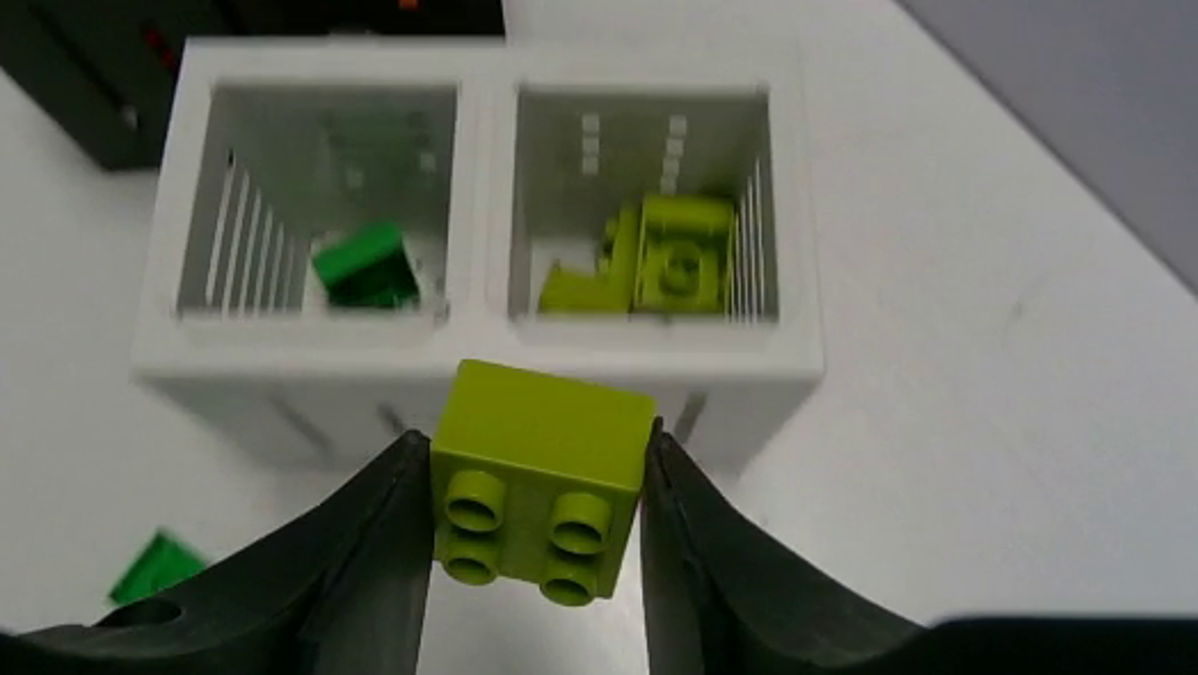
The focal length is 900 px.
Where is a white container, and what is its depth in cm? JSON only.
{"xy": [501, 152], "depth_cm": 25.8}
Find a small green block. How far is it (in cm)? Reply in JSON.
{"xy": [538, 456], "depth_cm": 13.1}
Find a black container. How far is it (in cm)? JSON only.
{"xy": [85, 8], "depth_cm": 29.9}
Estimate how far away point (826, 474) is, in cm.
36.1
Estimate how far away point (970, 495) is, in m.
0.36
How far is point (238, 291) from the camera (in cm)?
28.8
